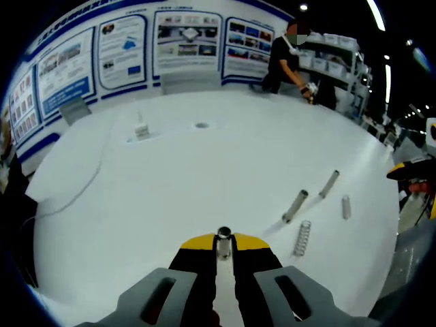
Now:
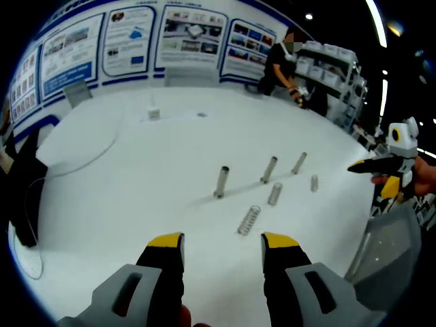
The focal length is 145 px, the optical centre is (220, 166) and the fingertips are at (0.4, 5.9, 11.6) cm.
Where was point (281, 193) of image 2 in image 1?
[310, 231]
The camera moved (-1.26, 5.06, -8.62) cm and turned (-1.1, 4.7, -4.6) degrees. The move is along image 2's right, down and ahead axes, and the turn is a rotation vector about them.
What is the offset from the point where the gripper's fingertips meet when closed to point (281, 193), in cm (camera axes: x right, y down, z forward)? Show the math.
In image 1: (310, 231)
Lens distortion: too large to triangulate
Depth ≈ 26.4 cm
Right of the camera ≈ 11.9 cm
Down from the camera ≈ 5.2 cm
Offset = (right, down, depth) − fingertips = (11.9, 5.2, 26.4) − (0.4, 5.9, 11.6) = (11.5, -0.7, 14.8) cm
Would closing now pinch that exact spot? no
